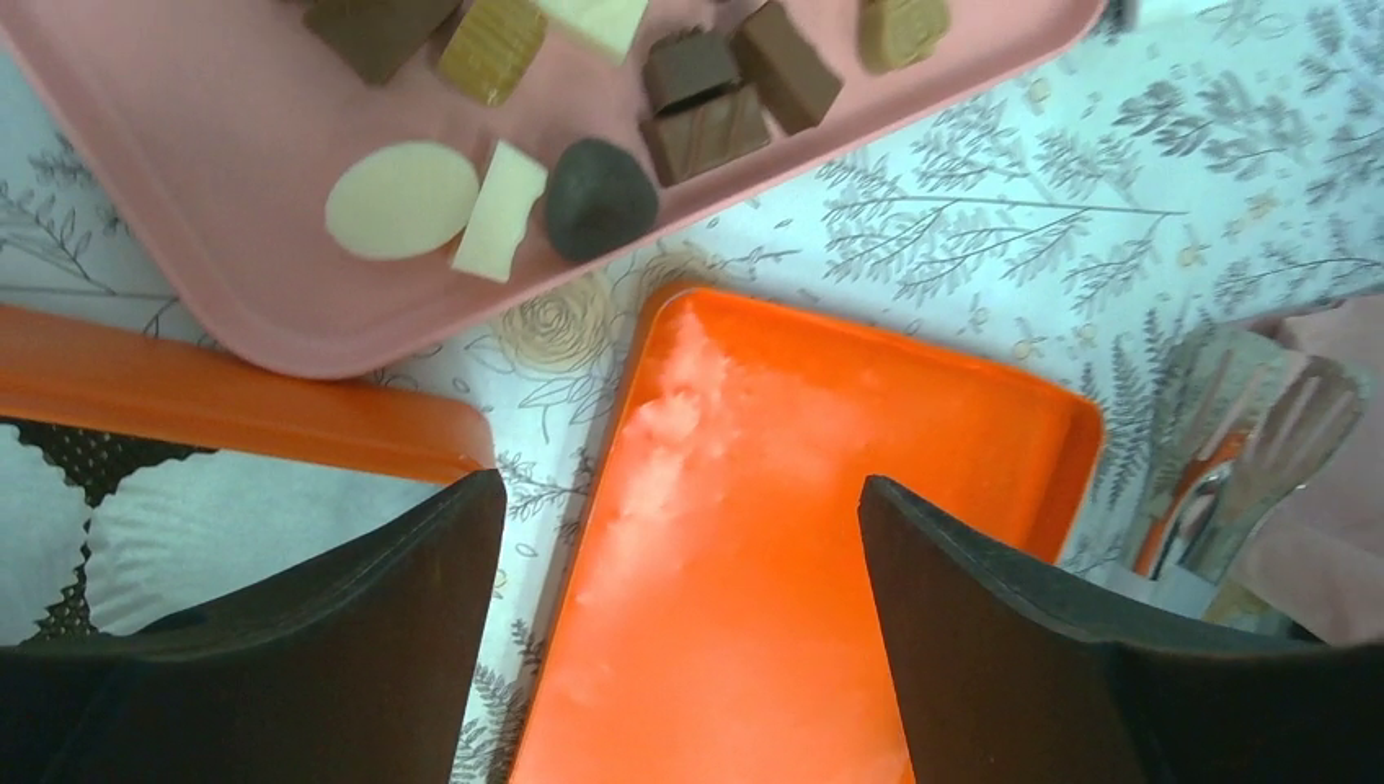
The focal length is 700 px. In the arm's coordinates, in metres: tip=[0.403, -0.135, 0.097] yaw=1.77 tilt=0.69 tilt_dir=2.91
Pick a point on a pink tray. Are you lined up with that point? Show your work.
Pink tray: pixel (212, 196)
Spot straight below the gripper: (599, 389)
Offset right in the picture ≈ -0.102 m
Offset up in the picture ≈ 0.060 m
Picture right, in the arm's axes = (cos(yaw), sin(yaw)) = (cos(1.77), sin(1.77)) = (-0.198, 0.980)
Picture up, in the arm's axes = (-sin(yaw), cos(yaw)) = (-0.980, -0.198)
Move = offset right · picture right + offset up · picture up = -0.102 · (-0.198, 0.980) + 0.060 · (-0.980, -0.198) = (-0.039, -0.112) m
Target = tip + move = (0.403, -0.135) + (-0.039, -0.112) = (0.364, -0.247) m
Distance to move = √((-0.039)² + (-0.112)²) = 0.119 m
Lined up (within 0.02 m)? 0.119 ≥ 0.02, so no
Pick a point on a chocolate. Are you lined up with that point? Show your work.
Chocolate: pixel (707, 113)
Spot straight below the gripper: (599, 389)
Offset right in the picture ≈ 0.030 m
Offset up in the picture ≈ 0.084 m
Picture right, in the arm's axes = (cos(yaw), sin(yaw)) = (cos(1.77), sin(1.77)) = (-0.198, 0.980)
Picture up, in the arm's axes = (-sin(yaw), cos(yaw)) = (-0.980, -0.198)
Move = offset right · picture right + offset up · picture up = 0.030 · (-0.198, 0.980) + 0.084 · (-0.980, -0.198) = (-0.088, 0.013) m
Target = tip + move = (0.403, -0.135) + (-0.088, 0.013) = (0.315, -0.122) m
Distance to move = √((-0.088)² + 0.013²) = 0.089 m
Lined up (within 0.02 m)? 0.089 ≥ 0.02, so no
